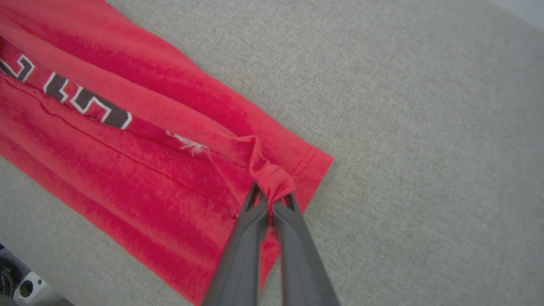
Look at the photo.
Prompt: Is the spot at <449, 19> more than 10 cm from where the picture was taken?
Response: Yes

Prompt: depth of the spot at <466, 216>
Use cm. Leave out the unit.
Response: 15.3

Prompt: Find which of the spot at <368, 252> and the spot at <493, 117> lies farther from the camera.
Response: spot at <493, 117>

Prompt: How far is the spot at <304, 97> located from the spot at <449, 19> in cm? Leave out the unit.
Response: 18.2

